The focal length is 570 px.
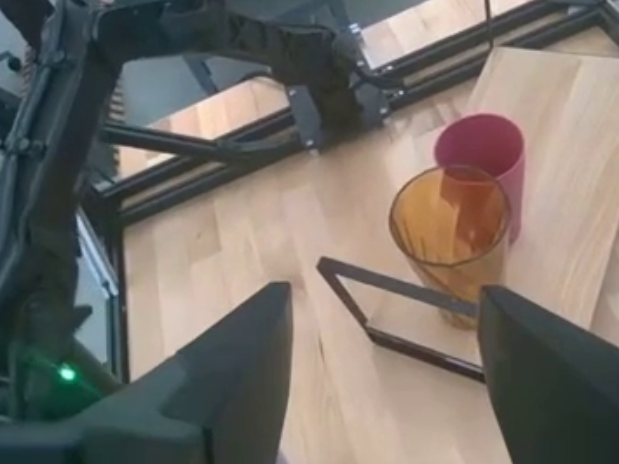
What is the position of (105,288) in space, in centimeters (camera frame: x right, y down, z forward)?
(-27.0, 7.5, 76.8)

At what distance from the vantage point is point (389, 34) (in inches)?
34.08

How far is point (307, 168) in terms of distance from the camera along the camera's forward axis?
77.2 cm

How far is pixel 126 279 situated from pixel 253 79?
37.4cm

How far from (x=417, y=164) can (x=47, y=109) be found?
0.455 m

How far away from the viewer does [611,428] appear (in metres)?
0.063

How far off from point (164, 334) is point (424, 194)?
1.307 ft

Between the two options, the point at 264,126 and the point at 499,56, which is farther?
the point at 264,126

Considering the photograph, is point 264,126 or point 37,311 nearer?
point 37,311

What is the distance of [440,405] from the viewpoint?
548 millimetres

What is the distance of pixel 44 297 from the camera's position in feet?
1.131

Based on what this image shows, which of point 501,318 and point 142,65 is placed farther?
point 142,65

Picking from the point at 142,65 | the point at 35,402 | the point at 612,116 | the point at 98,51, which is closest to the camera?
the point at 35,402

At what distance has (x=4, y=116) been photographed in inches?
25.49

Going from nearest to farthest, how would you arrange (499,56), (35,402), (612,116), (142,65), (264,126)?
(35,402), (612,116), (499,56), (264,126), (142,65)

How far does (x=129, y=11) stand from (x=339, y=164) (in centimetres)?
39.2

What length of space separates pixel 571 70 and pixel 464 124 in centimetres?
24.9

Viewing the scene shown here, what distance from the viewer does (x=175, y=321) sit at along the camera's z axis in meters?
0.712

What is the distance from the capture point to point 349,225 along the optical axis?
2.286ft

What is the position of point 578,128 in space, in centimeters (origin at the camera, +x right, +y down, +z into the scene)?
(29.6, -11.4, 60.9)

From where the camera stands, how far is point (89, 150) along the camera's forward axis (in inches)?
15.05

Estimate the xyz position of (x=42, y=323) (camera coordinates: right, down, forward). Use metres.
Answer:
(-0.157, 0.054, 0.343)

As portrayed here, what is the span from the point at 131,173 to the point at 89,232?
13.5 centimetres
